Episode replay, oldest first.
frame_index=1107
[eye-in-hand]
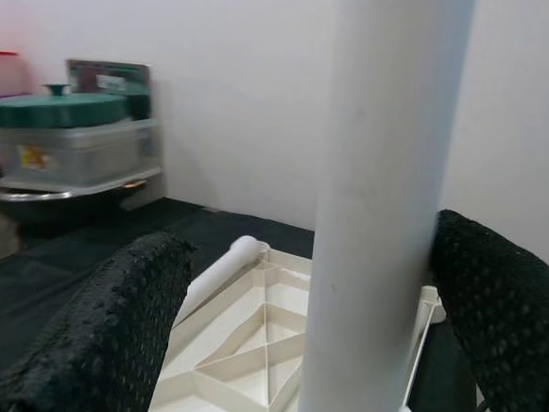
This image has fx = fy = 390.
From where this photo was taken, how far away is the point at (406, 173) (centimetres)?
Around 8.1 centimetres.
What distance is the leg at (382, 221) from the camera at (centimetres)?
I'd estimate 8.5 centimetres.
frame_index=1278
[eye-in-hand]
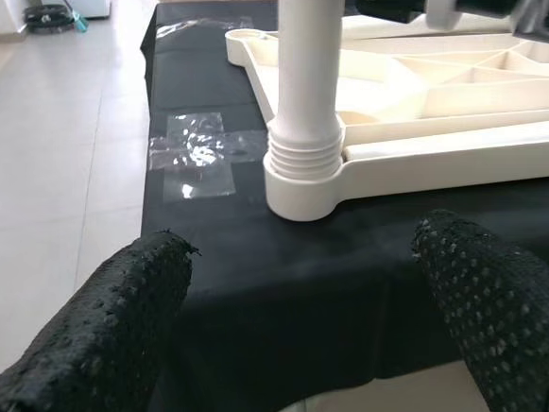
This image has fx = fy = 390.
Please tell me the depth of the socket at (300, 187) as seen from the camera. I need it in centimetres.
Roughly 27.7 centimetres from the viewpoint.
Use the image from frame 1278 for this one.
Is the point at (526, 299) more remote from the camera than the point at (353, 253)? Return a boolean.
False
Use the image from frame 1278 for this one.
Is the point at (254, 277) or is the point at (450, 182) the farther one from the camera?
Probably the point at (450, 182).
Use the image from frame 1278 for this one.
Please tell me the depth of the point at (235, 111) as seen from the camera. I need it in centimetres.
Depth: 45.2 centimetres.
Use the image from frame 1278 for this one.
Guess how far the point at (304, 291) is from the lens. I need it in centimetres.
Maybe 27.8 centimetres.
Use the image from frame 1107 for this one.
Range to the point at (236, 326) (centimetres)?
Approximately 48.3 centimetres.
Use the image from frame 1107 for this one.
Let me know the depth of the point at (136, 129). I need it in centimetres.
Around 88.6 centimetres.
